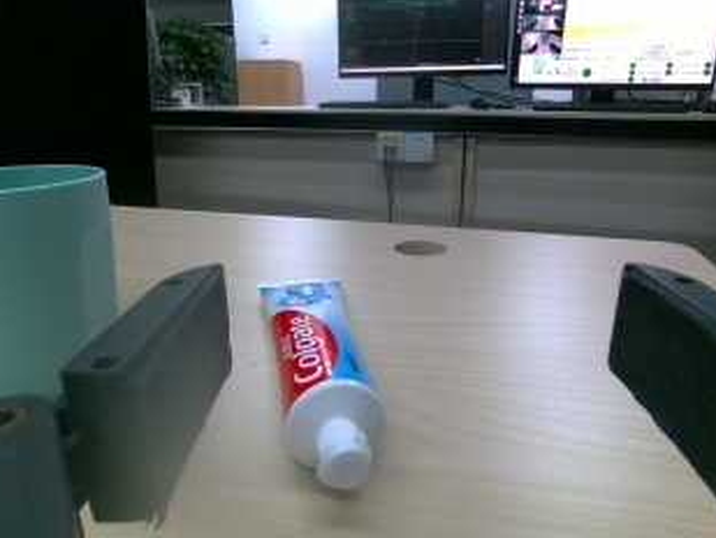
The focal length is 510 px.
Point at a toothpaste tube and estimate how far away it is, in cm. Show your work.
Position in the image: (332, 402)
Opposite edges: (281, 390), (370, 376)
Span in pixels = √((370 − 281)² + (390 − 376)²) = 90 px
True span ≈ 3.5 cm
Distance from the camera = focal length × true span / span in pixels = 510 × 3.5 / 90 = 19.8 cm
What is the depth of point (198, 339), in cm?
8.6
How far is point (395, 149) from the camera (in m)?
1.50
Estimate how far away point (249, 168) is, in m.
1.62
